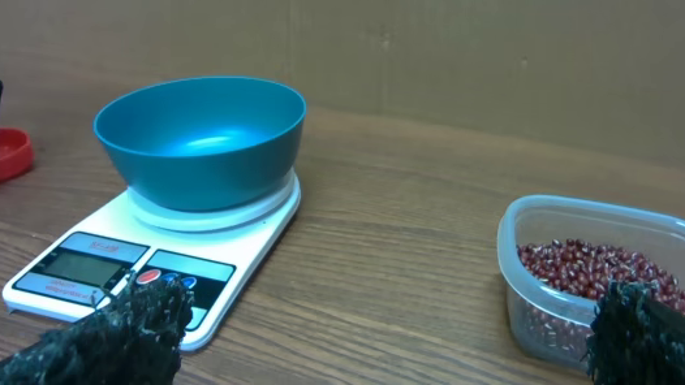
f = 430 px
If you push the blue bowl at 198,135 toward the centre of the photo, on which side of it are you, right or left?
Left.
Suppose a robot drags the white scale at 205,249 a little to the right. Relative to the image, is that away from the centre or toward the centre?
Toward the centre.
